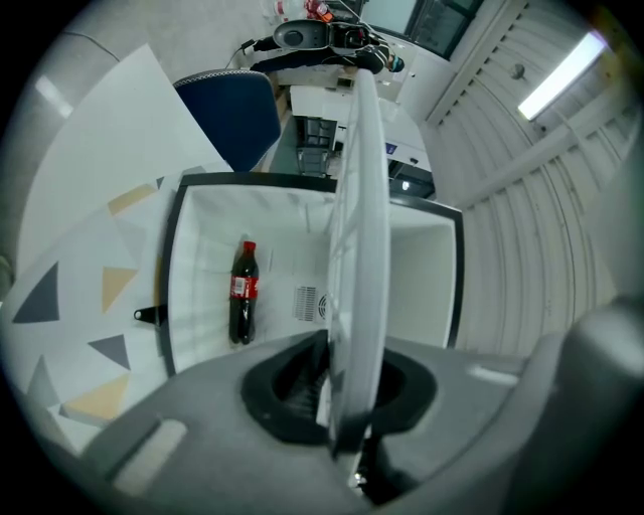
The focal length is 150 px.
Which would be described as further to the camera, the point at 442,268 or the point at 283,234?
the point at 283,234

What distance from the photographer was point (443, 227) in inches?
8.86

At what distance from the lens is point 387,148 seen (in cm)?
323.7

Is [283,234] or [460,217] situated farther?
[283,234]

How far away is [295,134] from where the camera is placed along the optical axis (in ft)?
8.958

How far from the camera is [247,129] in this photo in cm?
43.1

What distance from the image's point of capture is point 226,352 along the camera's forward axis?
28.6cm

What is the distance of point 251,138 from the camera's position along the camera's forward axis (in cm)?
47.7

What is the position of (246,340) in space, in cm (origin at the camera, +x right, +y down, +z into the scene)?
(-18.9, 20.2, 30.9)

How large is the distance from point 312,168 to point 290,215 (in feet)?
13.938

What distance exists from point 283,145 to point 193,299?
291.7cm

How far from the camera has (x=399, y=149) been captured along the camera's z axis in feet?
10.443

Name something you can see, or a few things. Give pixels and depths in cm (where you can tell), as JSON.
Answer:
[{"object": "shelf", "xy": [358, 201]}, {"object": "cola bottle", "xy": [240, 291], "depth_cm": 30.5}]

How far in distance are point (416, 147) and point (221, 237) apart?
453.2 cm

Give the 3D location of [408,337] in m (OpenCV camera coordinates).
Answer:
(0.165, 0.165, 0.262)

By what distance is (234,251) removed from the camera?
0.323 meters

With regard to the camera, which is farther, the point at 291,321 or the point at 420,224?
the point at 291,321

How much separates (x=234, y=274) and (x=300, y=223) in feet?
0.620
